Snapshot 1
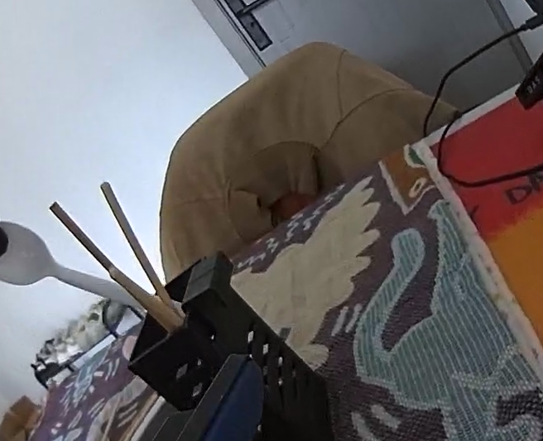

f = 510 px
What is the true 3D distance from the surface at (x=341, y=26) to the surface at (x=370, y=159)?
Approx. 1.14 m
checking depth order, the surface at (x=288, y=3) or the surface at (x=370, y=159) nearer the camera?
The surface at (x=370, y=159)
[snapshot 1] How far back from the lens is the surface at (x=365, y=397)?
Approx. 0.29 m
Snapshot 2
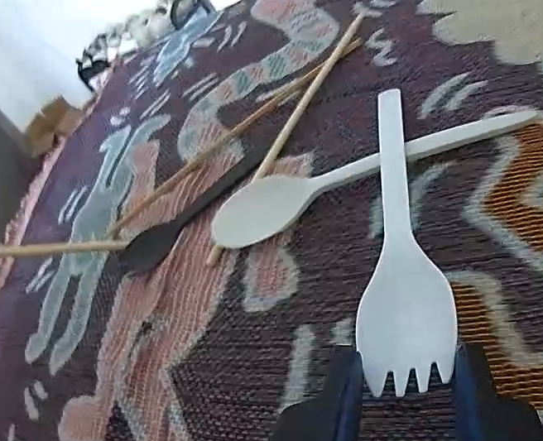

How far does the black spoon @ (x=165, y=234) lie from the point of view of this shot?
Approx. 0.28 m
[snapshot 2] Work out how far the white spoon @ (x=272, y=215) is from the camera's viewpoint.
Approx. 0.23 m
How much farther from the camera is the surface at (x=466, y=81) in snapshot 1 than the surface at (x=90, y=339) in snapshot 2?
1.40 m
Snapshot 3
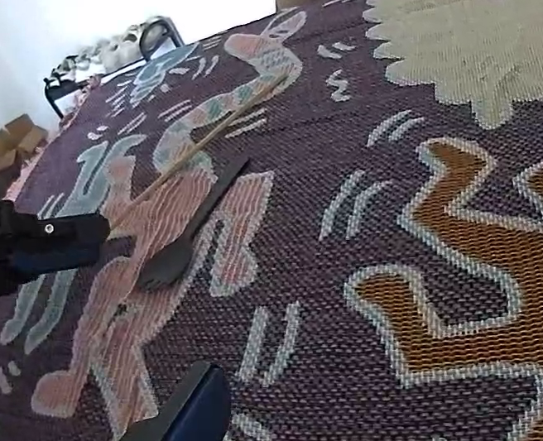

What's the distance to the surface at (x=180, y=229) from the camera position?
Approx. 0.30 m
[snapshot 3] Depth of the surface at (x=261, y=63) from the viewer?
Approx. 0.43 m
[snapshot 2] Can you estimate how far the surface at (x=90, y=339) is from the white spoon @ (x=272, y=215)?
Approx. 0.13 m
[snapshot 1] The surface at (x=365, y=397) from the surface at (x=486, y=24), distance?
Approx. 1.66 m
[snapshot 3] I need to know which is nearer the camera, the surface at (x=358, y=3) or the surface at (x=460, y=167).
The surface at (x=460, y=167)
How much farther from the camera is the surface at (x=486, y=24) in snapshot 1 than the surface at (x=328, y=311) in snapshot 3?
1.37 m
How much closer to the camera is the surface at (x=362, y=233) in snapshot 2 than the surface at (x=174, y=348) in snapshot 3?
0.04 m
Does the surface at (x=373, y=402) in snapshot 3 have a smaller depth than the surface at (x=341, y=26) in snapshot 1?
Yep
